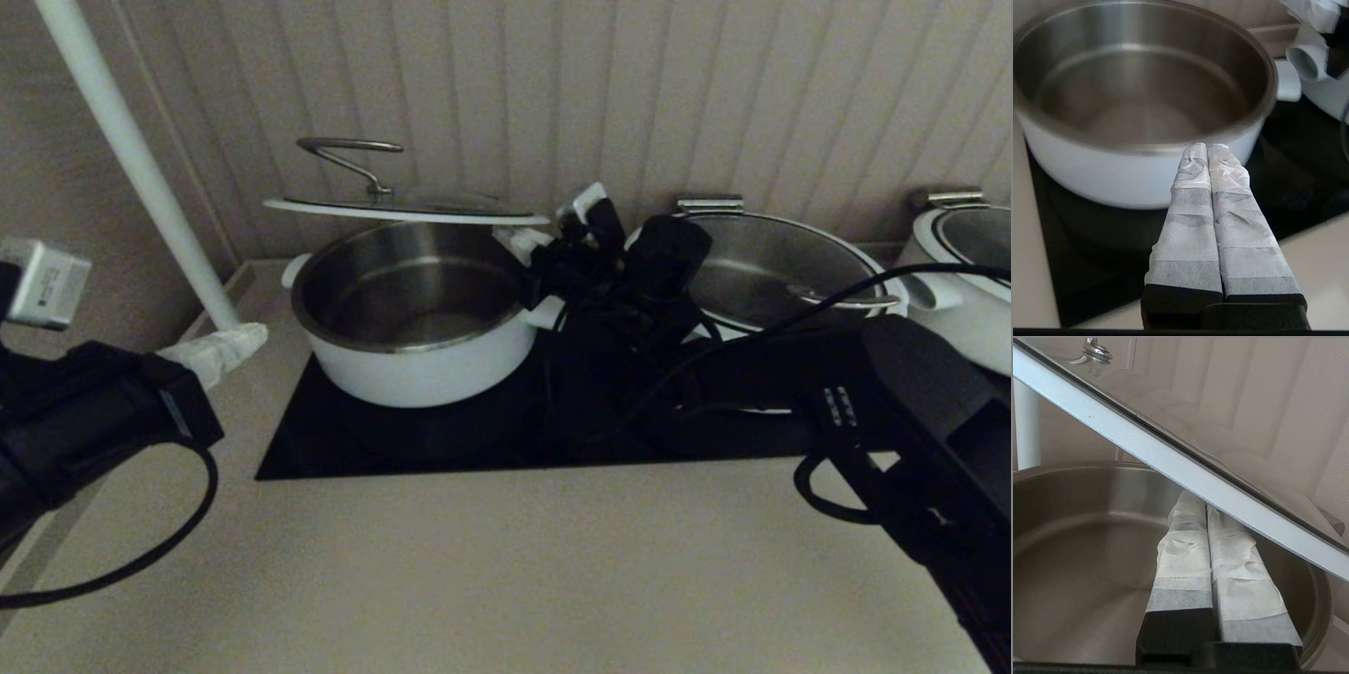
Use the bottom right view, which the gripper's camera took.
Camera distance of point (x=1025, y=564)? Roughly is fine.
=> 13 inches
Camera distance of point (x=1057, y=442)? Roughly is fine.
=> 23 inches
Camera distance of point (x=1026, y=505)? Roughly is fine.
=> 13 inches
